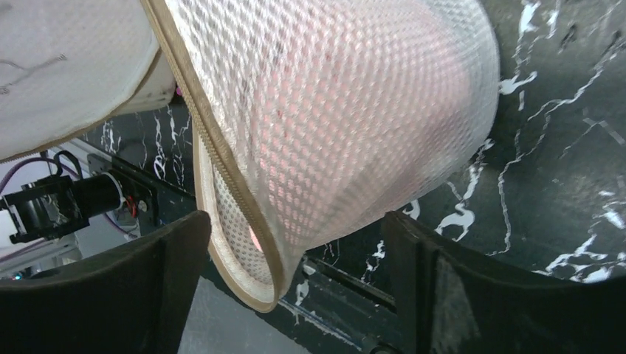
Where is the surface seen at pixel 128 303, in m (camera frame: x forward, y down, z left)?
(0.072, 0.028, 0.042)

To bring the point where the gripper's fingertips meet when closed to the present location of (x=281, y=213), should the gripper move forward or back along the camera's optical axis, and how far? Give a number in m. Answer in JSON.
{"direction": "back", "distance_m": 0.039}

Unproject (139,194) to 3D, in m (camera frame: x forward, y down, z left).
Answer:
(0.500, 0.022, 0.273)

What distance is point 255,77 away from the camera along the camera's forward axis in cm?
9.9

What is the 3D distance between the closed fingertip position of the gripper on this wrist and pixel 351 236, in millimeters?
164

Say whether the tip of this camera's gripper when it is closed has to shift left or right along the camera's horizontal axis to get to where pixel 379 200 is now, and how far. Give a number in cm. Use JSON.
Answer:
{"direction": "right", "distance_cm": 3.8}

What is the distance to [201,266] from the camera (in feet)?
0.394

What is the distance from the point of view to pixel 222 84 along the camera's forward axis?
0.095 meters

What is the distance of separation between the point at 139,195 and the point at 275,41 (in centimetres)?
48.3

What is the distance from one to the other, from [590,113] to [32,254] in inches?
39.87

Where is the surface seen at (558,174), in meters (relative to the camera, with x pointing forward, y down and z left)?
(0.200, -0.004, -0.155)

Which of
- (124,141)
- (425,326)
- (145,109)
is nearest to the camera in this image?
(425,326)

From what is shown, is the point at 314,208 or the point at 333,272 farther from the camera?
the point at 333,272

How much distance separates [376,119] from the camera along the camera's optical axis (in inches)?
4.67

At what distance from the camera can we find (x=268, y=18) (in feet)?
0.330

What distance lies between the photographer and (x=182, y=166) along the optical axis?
42.3cm

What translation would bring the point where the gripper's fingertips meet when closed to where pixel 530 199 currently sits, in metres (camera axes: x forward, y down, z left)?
(0.064, -0.004, -0.154)

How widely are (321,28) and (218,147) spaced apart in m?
0.053

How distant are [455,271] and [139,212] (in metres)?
0.548

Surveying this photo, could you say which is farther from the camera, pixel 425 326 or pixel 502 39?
pixel 502 39

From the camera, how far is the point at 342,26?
11.0cm

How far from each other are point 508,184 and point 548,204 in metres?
0.026

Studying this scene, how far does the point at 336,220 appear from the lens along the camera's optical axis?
130 millimetres

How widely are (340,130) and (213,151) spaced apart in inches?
1.73

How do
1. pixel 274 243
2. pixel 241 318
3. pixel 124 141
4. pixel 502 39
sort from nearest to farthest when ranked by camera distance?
pixel 274 243 < pixel 502 39 < pixel 241 318 < pixel 124 141

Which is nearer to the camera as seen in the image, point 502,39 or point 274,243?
point 274,243

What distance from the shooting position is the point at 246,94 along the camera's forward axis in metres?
0.099
